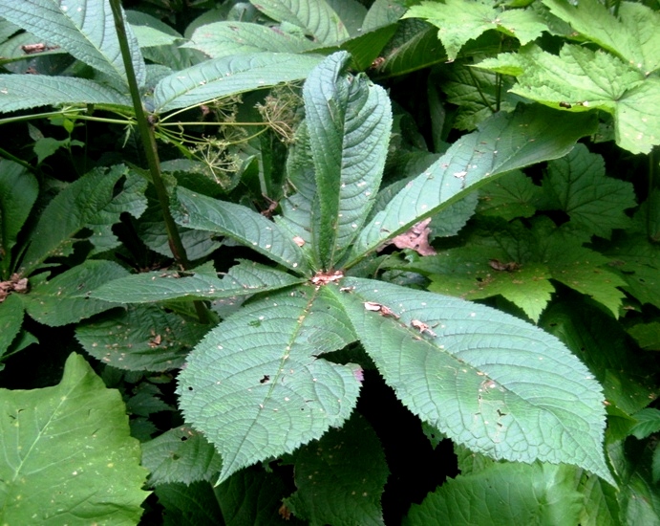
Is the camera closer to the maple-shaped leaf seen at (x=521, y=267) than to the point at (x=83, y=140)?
Yes.
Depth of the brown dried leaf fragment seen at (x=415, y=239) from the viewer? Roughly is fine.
928 millimeters.
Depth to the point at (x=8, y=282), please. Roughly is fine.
923 millimeters.
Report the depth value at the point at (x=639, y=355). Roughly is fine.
888 millimeters.
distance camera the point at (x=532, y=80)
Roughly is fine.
847 millimeters.
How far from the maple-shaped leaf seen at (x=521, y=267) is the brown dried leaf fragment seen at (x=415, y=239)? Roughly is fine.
113 millimeters.
